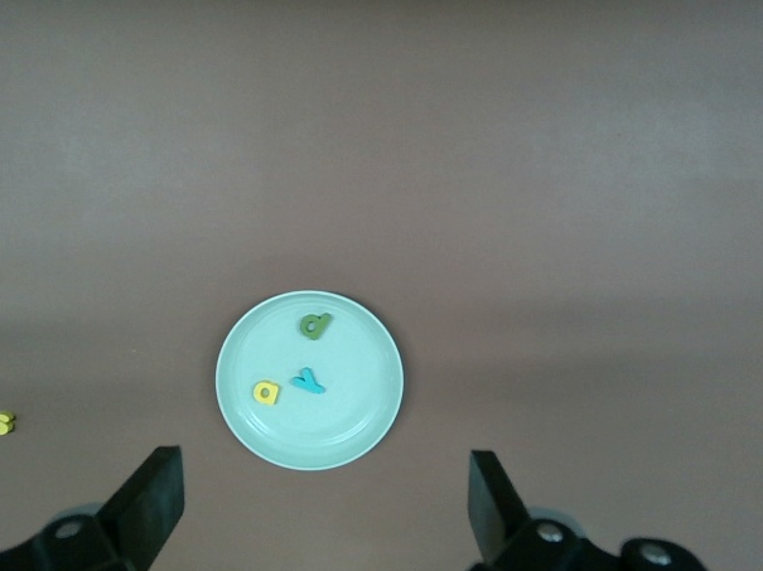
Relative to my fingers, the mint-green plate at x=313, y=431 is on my left.
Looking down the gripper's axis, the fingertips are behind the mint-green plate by 36.7 centimeters.
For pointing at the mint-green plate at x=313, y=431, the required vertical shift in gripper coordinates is down.
